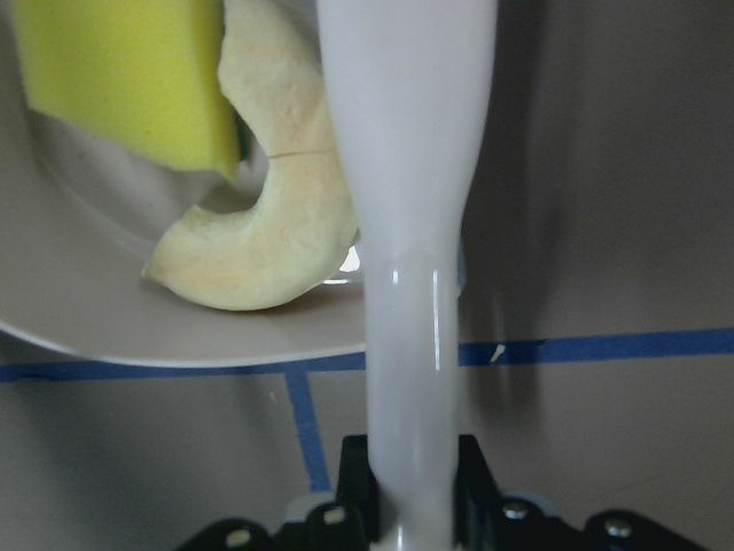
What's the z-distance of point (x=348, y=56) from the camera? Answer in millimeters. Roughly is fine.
It's about 119 mm away.
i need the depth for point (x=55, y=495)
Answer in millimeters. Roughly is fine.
Estimated at 279 mm.
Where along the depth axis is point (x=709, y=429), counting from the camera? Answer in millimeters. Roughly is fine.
It's about 195 mm away.
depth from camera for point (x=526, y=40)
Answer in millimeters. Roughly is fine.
161 mm.
